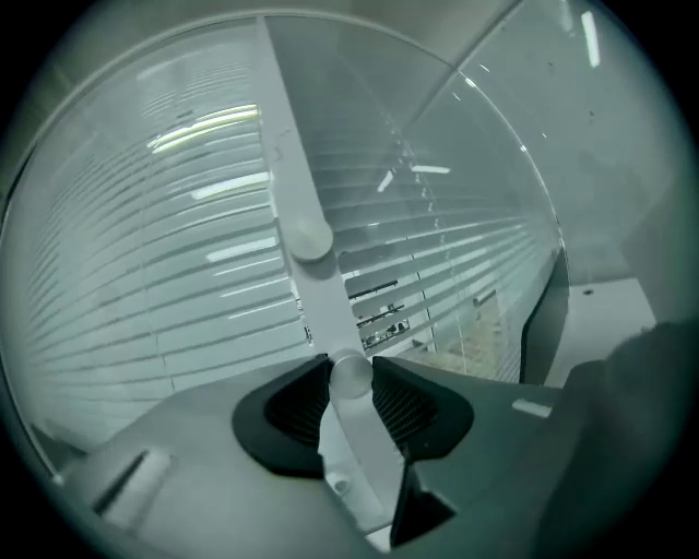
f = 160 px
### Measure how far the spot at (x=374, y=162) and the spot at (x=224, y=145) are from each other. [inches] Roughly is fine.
6 inches

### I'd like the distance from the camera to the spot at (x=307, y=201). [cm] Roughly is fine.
12 centimeters

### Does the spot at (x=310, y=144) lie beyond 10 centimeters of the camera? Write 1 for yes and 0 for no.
1

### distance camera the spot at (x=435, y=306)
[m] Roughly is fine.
0.18 meters

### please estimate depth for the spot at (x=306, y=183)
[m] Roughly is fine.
0.12 meters

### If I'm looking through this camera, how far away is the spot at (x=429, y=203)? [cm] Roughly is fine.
19 centimeters

